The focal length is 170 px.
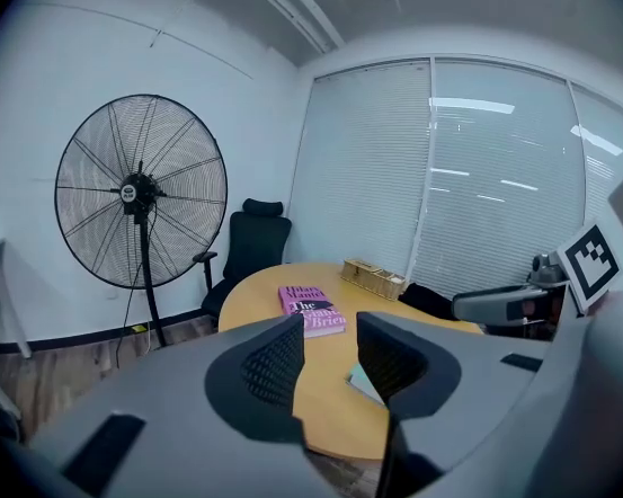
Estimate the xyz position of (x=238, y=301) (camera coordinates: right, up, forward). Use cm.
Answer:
(-23.8, -17.2, 53.2)

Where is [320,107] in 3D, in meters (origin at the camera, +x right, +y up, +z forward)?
(0.055, 1.221, 1.186)

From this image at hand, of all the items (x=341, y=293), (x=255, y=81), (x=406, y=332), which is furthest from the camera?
(x=255, y=81)

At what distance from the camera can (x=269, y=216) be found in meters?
1.410

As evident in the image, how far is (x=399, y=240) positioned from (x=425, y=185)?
1.218ft

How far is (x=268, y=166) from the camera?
54.87 inches

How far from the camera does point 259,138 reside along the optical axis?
4.082ft

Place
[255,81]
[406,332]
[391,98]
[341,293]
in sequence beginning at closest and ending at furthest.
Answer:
[406,332] < [341,293] < [391,98] < [255,81]

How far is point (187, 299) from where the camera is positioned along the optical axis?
1241mm

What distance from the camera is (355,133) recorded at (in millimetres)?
1042

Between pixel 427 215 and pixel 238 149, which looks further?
pixel 238 149

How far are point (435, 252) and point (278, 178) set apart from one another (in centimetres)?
134.7

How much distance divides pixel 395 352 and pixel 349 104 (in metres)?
1.536

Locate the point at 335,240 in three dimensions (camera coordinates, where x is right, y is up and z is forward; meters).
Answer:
(0.173, 0.061, 1.234)

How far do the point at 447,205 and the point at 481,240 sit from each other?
0.278m

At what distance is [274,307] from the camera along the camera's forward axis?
0.540 meters

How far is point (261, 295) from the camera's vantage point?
591mm

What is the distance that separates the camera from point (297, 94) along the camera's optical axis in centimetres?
126.8

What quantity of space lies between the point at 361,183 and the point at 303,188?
1.660ft

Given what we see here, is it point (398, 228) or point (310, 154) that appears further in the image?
point (310, 154)

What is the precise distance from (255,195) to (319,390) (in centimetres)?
143.6

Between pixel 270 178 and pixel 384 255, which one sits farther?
pixel 270 178

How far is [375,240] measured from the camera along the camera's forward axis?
3.450ft
